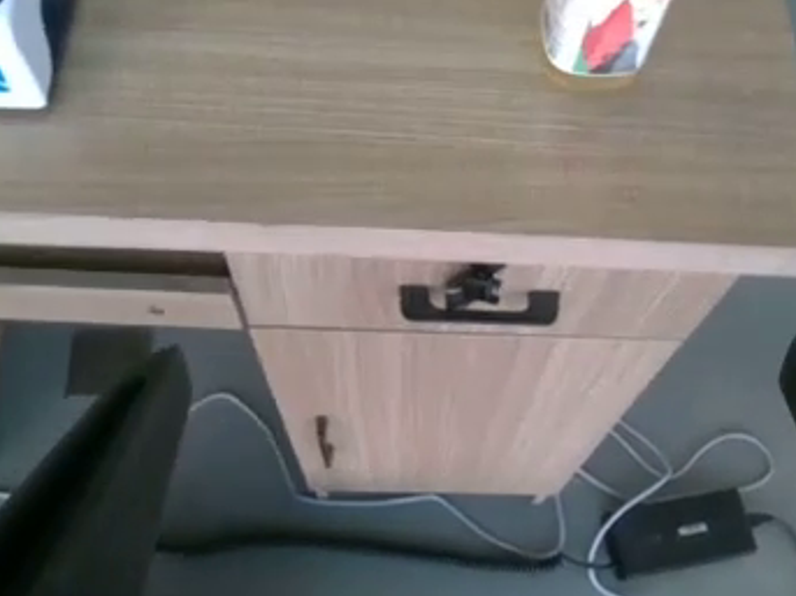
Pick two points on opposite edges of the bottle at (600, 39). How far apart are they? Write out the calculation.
True span ≈ 6.1 cm
Opposite edges: (544, 39), (653, 39)
Apparent span = 653 - 544 = 109 px
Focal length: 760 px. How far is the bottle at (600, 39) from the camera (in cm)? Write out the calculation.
Distance = focal length * true span / apparent span = 760 * 6.1 / 109 = 42.5 cm
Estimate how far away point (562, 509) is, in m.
1.104
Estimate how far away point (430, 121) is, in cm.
43.7
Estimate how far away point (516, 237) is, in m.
0.413
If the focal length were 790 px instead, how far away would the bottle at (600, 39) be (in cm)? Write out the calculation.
Distance = focal length * true span / apparent span = 790 * 6.1 / 109 = 44.2 cm
